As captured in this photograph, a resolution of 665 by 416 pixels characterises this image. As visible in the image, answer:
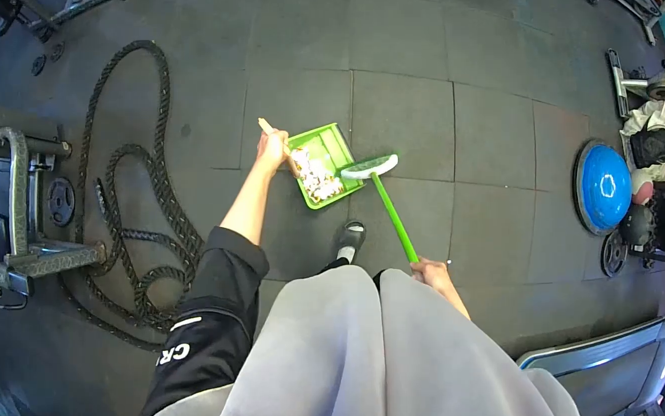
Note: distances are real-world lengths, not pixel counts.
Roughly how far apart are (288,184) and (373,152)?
401 millimetres

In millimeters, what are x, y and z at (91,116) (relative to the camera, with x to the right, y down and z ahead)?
(-1309, -508, 1251)

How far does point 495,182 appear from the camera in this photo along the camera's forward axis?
1.318 m

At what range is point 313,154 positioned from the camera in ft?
4.360

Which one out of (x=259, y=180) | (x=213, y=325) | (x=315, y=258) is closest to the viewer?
(x=213, y=325)

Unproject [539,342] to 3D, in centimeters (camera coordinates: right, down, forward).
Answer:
(111.2, 70.6, 124.9)

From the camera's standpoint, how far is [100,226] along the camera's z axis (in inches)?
49.40

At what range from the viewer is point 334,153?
1.336 meters

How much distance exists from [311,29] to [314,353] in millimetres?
1482

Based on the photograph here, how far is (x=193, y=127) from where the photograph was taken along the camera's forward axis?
132.5cm

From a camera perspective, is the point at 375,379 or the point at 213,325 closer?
the point at 375,379

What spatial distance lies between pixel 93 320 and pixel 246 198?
1646 millimetres

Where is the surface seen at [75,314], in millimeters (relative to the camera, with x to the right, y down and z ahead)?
(-1676, 716, 1412)

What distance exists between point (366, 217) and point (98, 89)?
1.601 metres

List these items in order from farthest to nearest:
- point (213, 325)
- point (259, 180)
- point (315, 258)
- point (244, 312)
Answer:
point (315, 258), point (259, 180), point (244, 312), point (213, 325)

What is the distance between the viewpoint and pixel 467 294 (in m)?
1.272

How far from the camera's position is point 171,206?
50.59 inches

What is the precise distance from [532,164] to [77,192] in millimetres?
2422

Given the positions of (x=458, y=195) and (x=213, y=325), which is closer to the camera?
(x=213, y=325)

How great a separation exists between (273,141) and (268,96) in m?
0.951

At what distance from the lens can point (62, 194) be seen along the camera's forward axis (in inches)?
49.66

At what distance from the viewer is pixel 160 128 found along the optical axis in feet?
4.211

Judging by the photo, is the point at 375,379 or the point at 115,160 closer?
the point at 375,379
